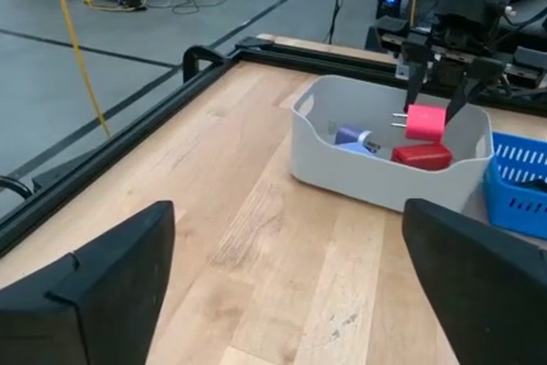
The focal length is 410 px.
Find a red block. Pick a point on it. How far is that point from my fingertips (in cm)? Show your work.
Where the fingertips would meet: pixel (287, 213), depth ≈ 11.0 cm
Red block: pixel (427, 157), depth ≈ 42.8 cm
Forward = object depth - fingertip depth = 42.8 - 11.0 = 31.8 cm
Right of the fingertips ≈ 17.7 cm
Down from the fingertips ≈ -0.3 cm
Distance = sqrt(forward^2 + right^2 + down^2) = sqrt(31.8^2 + 17.7^2 + (-0.3)^2) = 36.4 cm
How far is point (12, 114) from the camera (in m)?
2.218
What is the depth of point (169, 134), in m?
0.532
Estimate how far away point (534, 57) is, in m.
0.401
